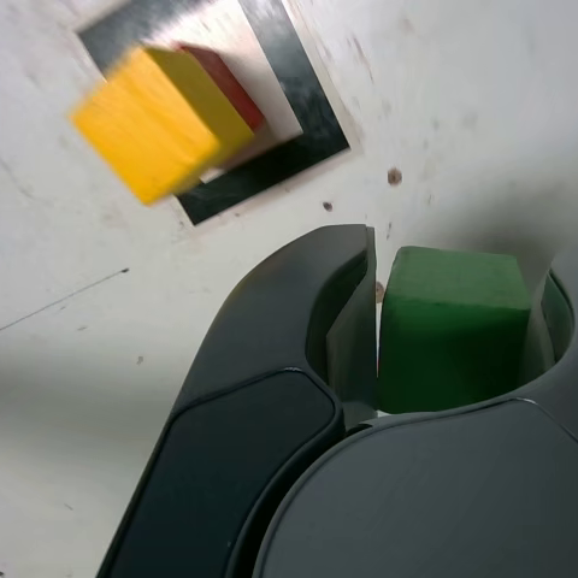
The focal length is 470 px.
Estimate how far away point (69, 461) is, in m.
0.338
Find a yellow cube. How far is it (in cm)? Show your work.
Location: (160, 121)
Edges: (108, 162), (211, 79)
Size in pixels = sqrt((211 - 108)**2 + (162 - 79)**2) = 132 px
True size ~ 5.4 cm
Depth = focal length * true size / size in pixels = 470 * 5.4 / 132 = 19.2 cm
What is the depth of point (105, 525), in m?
0.358
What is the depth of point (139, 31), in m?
0.229
